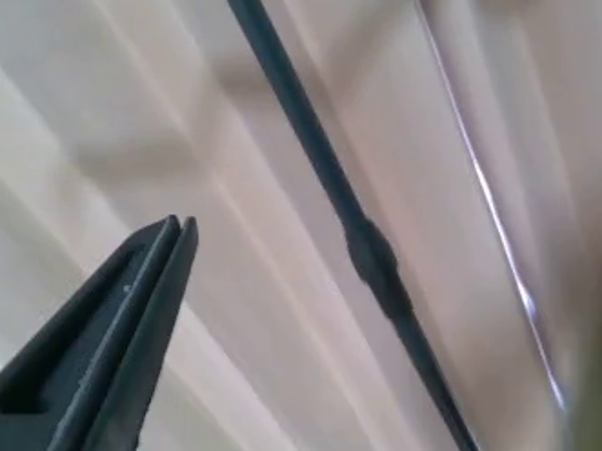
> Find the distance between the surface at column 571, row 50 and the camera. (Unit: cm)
66.4 centimeters.
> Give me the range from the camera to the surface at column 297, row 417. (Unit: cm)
85.4 centimeters.
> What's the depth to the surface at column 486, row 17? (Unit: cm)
61.2 centimeters.
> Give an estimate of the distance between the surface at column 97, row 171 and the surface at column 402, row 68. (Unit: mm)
329 millimeters.
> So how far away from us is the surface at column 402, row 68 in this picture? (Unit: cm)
63.0 centimeters.
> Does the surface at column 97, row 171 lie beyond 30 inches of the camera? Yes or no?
No.
